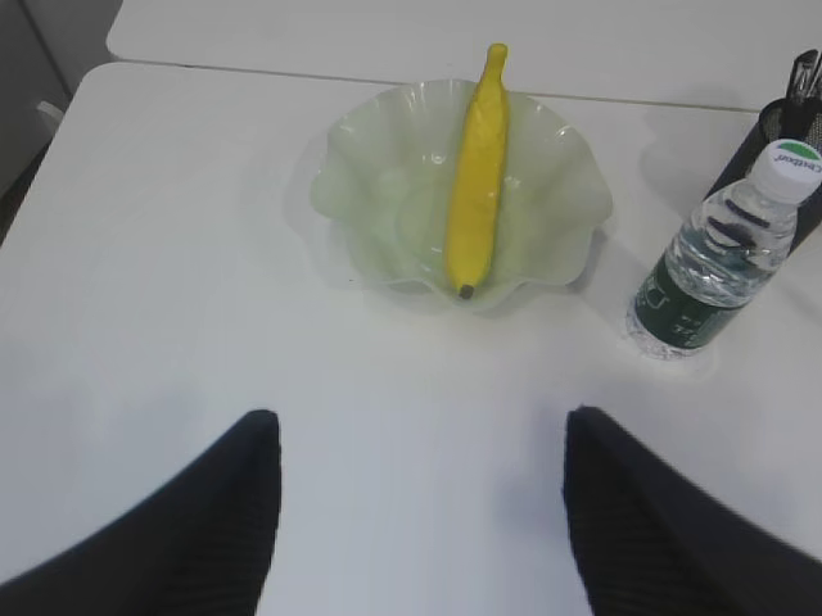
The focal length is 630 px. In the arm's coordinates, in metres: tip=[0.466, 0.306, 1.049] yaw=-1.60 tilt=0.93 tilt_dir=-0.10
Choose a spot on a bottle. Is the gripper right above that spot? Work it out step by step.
Bottle: pixel (712, 258)
Where the gripper would land: (368, 609)
Error right in the picture: about 0.187 m
Error up in the picture: about 0.174 m
Picture right, in the arm's axes = (cos(yaw), sin(yaw)) = (cos(-1.60), sin(-1.60)) = (-0.029, -1.000)
Picture up, in the arm's axes = (-sin(yaw), cos(yaw)) = (1.000, -0.029)
Move = error right * picture right + error up * picture up = 0.187 * (-0.029, -1.000) + 0.174 * (1.000, -0.029) = (0.169, -0.192) m
New position = tip + move = (0.466, 0.306) + (0.169, -0.192) = (0.635, 0.114) m
Length of the move = sqrt(0.169^2 + (-0.192)^2) = 0.256 m
Lined up (within 0.02 m)? 0.256 >= 0.02, so no
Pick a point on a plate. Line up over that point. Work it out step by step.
Plate: pixel (371, 193)
Where the gripper would land: (368, 609)
Error right in the picture: about -0.011 m
Error up in the picture: about 0.295 m
Picture right, in the arm's axes = (cos(yaw), sin(yaw)) = (cos(-1.60), sin(-1.60)) = (-0.029, -1.000)
Picture up, in the arm's axes = (-sin(yaw), cos(yaw)) = (1.000, -0.029)
Move = error right * picture right + error up * picture up = -0.011 * (-0.029, -1.000) + 0.295 * (1.000, -0.029) = (0.295, 0.002) m
New position = tip + move = (0.466, 0.306) + (0.295, 0.002) = (0.761, 0.308) m
Length of the move = sqrt(0.295^2 + 0.002^2) = 0.295 m
Lined up already (within 0.02 m)? 0.295 >= 0.02, so no
